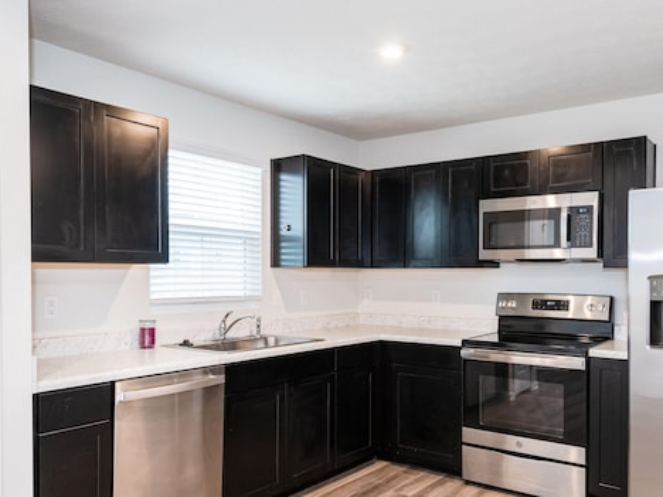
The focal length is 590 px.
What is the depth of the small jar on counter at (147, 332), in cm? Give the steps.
Endpoints: (147, 320), (147, 349)
True size ~ 16.4 cm
Apparent size = 349 - 320 = 29 px
Distance from the camera = focal length * true size / apparent size = 590 * 16.4 / 29 = 333.7 cm
